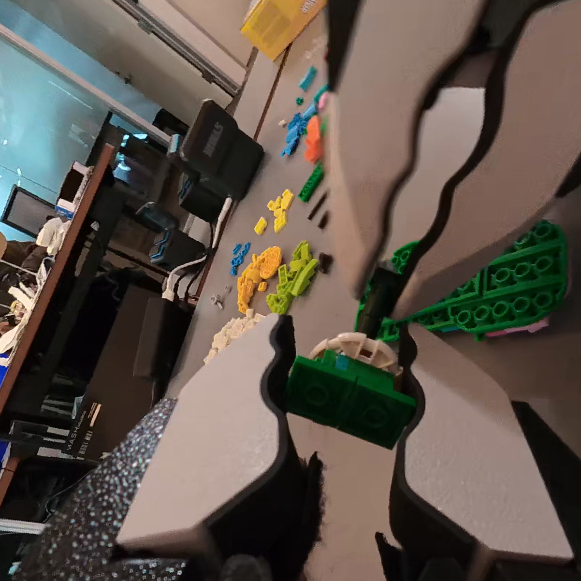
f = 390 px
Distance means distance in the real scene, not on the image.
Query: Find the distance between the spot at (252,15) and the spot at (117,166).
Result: 430.2 cm
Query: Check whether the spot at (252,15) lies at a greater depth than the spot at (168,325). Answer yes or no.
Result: Yes
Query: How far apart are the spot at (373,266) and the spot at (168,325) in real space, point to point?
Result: 42.6 cm
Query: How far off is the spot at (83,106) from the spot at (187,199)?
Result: 398.5 cm
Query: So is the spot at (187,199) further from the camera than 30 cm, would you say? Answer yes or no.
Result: Yes
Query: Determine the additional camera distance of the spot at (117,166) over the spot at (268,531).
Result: 446.2 cm
